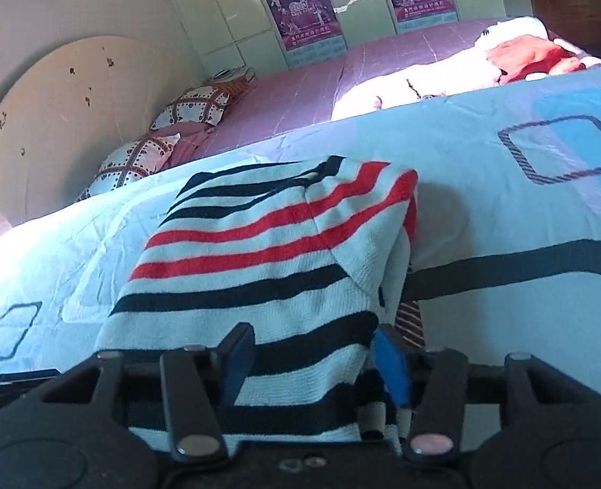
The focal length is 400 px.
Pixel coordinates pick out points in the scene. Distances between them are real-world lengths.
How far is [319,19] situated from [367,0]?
1.132 ft

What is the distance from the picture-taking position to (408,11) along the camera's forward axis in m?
2.193

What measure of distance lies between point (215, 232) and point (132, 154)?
1241 mm

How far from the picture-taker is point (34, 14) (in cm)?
127.8

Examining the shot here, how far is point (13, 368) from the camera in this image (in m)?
0.367

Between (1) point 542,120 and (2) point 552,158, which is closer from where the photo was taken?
(2) point 552,158

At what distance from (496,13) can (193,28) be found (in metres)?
2.089

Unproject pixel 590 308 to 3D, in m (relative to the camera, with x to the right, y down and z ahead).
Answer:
(0.162, 0.036, 0.176)

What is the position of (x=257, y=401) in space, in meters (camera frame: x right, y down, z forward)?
(-0.021, 0.076, 0.182)

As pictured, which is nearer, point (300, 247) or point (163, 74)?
point (300, 247)

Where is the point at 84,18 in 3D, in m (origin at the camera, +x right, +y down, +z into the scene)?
(-1.136, -1.157, 1.579)

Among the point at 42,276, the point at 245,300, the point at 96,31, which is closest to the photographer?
the point at 245,300

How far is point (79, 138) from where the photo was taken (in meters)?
1.486

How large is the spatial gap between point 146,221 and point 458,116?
40.6 centimetres

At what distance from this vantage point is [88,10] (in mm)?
1604

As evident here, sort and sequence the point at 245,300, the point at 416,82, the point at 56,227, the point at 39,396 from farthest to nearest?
the point at 416,82
the point at 56,227
the point at 245,300
the point at 39,396

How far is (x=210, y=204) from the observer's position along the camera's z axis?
0.346 metres

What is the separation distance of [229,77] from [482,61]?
71.33 inches

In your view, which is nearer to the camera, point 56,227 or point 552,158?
point 552,158

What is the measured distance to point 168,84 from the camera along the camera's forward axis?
2.147m

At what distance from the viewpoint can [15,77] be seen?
4.043 feet

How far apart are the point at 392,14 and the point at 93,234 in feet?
7.926

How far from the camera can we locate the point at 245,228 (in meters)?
0.300
